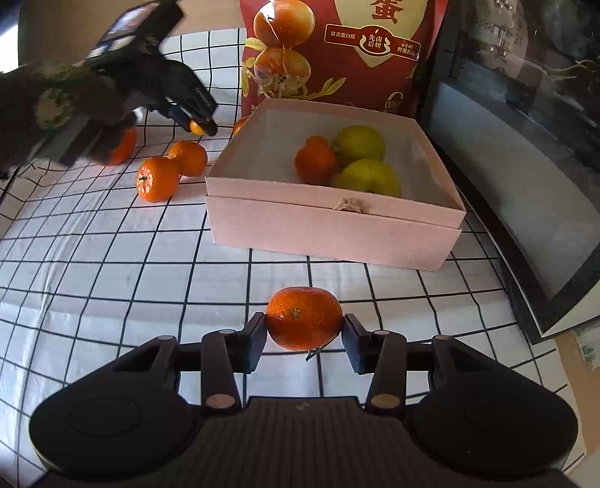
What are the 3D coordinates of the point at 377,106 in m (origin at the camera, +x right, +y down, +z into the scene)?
(0.094, -0.184, 0.312)

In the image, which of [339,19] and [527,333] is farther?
[339,19]

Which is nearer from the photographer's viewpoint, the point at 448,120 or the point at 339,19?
the point at 339,19

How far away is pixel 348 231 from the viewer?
20.6 cm

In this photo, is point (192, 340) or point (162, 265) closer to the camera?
point (192, 340)

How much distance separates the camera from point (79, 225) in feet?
0.783

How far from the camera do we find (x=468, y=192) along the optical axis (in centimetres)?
26.5

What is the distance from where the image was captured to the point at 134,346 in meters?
0.164

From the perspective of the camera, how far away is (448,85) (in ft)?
0.952

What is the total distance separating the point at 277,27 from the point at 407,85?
0.581 ft

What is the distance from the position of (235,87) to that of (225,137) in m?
0.101

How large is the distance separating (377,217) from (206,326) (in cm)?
14.2

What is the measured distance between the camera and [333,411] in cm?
5.4

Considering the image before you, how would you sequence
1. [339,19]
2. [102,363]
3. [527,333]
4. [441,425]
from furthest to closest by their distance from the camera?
[339,19]
[527,333]
[102,363]
[441,425]

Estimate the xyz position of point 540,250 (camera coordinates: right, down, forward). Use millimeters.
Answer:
(199, -1, 172)

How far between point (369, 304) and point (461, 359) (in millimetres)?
131

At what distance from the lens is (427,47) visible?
0.254m

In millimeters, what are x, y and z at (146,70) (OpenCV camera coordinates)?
(-141, -163, 183)

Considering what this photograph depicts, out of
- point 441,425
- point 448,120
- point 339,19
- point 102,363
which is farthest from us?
point 448,120

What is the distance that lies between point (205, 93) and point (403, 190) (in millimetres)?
243

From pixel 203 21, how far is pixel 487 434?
514 mm

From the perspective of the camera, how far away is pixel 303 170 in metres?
0.275

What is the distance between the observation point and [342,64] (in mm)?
280
